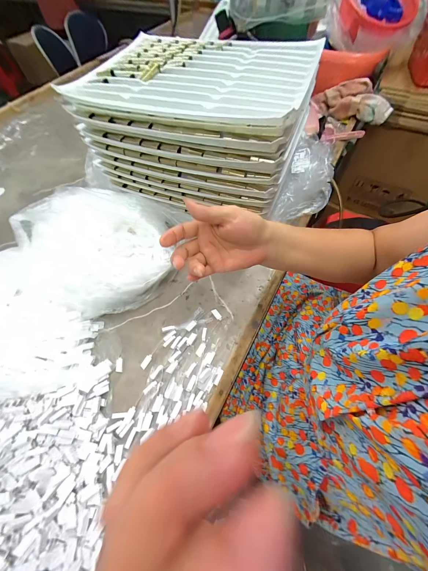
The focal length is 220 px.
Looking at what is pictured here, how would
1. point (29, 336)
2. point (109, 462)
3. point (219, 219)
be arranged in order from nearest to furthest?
point (219, 219)
point (109, 462)
point (29, 336)

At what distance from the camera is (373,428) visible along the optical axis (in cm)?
18.6

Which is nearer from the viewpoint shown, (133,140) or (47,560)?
(47,560)

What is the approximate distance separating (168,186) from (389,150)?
0.754 m

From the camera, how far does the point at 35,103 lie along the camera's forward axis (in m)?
0.854

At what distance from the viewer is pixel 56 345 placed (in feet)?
1.219

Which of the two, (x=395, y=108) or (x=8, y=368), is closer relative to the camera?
(x=8, y=368)

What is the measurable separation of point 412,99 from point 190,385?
0.971 metres

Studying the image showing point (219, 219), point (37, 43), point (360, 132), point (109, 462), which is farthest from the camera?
point (37, 43)

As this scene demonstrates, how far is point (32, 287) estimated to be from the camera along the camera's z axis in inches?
15.31

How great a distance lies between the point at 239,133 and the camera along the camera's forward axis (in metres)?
0.326

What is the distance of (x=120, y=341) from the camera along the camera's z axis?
404 millimetres

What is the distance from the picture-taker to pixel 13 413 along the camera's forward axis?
301mm

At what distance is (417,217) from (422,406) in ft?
0.790

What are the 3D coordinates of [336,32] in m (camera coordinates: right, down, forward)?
(0.369, -0.759, 0.650)

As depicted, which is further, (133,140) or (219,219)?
(133,140)

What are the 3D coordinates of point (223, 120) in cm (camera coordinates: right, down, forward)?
(1.4, -23.9, 31.4)

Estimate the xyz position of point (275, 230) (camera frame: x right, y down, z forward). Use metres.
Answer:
(0.075, -0.068, 0.267)

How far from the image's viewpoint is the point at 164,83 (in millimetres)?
369

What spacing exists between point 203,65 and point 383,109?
581 mm

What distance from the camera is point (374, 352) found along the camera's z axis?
20.1 cm

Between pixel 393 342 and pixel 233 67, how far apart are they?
498 millimetres

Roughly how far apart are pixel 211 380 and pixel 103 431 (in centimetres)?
17.8
